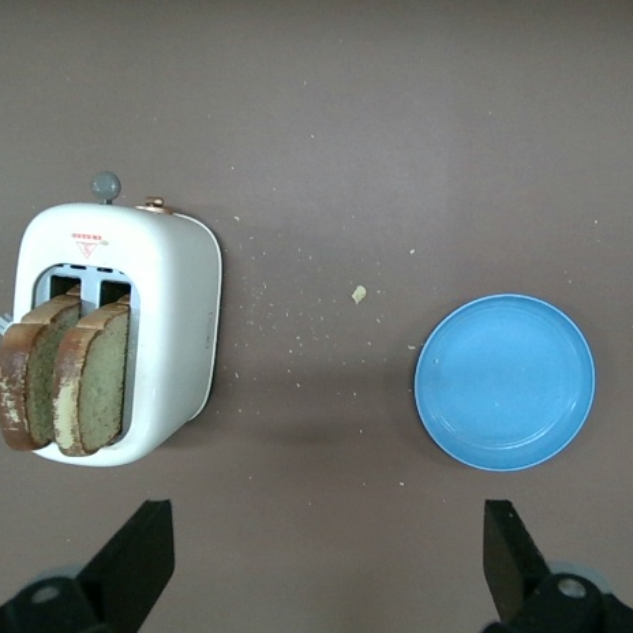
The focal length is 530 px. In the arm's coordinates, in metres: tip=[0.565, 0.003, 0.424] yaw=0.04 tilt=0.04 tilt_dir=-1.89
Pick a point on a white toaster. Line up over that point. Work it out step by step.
White toaster: at (173, 292)
Spot straight below the gripper: (360, 317)
Offset right in the picture ≈ -0.154 m
Offset up in the picture ≈ 0.044 m
Picture right, in the arm's axes = (cos(yaw), sin(yaw)) = (cos(0.04), sin(0.04)) = (0.999, 0.040)
Picture up, in the arm's axes = (-sin(yaw), cos(yaw)) = (-0.040, 0.999)
Move = offset right * picture right + offset up * picture up = -0.154 * (0.999, 0.040) + 0.044 * (-0.040, 0.999) = (-0.156, 0.038) m
Target = tip + move = (0.565, 0.003) + (-0.156, 0.038) = (0.409, 0.041) m
Length of the move = sqrt((-0.156)^2 + 0.038^2) = 0.161 m
Lined up already (within 0.02 m)? 0.161 >= 0.02, so no
